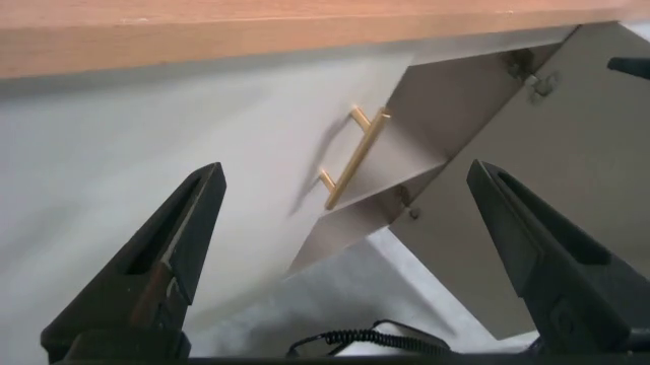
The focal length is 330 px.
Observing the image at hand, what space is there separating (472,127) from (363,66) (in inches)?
18.02

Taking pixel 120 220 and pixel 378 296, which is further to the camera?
pixel 378 296

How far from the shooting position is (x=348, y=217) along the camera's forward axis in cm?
85.1

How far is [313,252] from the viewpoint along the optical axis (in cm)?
76.9

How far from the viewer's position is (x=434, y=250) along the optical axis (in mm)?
809

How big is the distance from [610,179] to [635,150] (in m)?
0.054

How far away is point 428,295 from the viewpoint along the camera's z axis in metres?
0.951

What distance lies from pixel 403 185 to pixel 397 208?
70 mm

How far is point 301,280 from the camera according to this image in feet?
2.792

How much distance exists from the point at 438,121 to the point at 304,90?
0.526 meters

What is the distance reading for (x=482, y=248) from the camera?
0.712 m

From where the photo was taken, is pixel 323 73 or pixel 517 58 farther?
pixel 517 58

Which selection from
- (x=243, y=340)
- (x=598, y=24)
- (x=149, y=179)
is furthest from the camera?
(x=243, y=340)

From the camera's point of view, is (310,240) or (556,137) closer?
(556,137)

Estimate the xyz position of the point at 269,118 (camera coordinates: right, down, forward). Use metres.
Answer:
(-0.037, -0.045, 0.220)

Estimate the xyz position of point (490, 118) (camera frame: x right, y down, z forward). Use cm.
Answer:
(29.5, -12.1, 59.0)

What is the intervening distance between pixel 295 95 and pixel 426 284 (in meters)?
0.885

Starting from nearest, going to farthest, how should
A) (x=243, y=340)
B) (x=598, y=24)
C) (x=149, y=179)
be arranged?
(x=149, y=179), (x=598, y=24), (x=243, y=340)

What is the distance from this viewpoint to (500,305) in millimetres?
747

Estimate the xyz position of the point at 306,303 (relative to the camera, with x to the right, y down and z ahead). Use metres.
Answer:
(-0.048, 0.296, 0.824)

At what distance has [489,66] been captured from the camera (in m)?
0.565

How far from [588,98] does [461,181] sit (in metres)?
0.258

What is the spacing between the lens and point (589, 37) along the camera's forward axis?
17.70 inches
